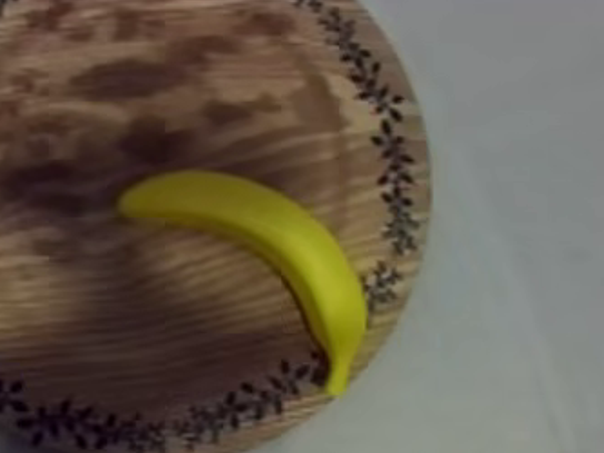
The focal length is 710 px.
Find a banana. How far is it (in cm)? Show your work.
Pixel: (211, 202)
Opposite edges: (171, 174), (361, 340)
Apparent span = √((361 − 171)² + (340 − 174)²) = 252 px
Real span ≈ 12.4 cm
Distance from the camera = focal length × real span ÷ apparent span = 710 × 12.4 ÷ 252 = 34.9 cm
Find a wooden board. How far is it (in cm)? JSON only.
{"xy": [109, 328], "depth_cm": 34.1}
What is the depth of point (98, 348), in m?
0.338
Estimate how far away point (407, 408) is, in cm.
39.7
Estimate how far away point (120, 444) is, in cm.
33.5
